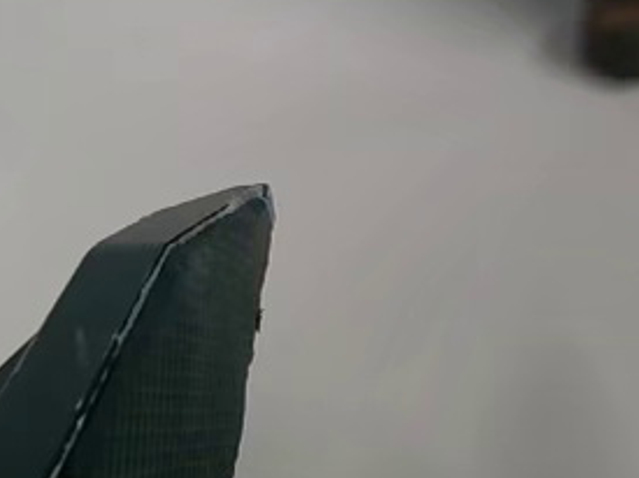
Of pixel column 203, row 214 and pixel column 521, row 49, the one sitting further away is pixel column 521, row 49.
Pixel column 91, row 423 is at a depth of 6.6 centimetres.
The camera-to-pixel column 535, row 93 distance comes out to 23.2 centimetres.
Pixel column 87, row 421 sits 6.6 centimetres from the camera.
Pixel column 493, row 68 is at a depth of 24.0 centimetres.
